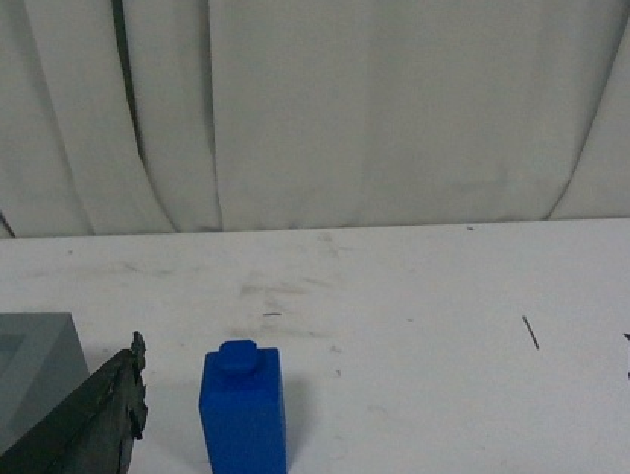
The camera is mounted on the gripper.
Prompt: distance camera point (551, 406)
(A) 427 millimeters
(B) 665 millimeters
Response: A

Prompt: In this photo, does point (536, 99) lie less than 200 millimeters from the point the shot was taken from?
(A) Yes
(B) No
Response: B

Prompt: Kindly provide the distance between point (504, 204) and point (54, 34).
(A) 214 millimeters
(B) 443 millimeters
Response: B

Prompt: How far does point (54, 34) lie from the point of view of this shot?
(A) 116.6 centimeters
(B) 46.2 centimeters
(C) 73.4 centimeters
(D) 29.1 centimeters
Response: B

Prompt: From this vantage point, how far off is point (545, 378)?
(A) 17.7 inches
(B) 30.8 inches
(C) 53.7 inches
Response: A

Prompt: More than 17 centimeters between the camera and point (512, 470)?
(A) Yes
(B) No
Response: A

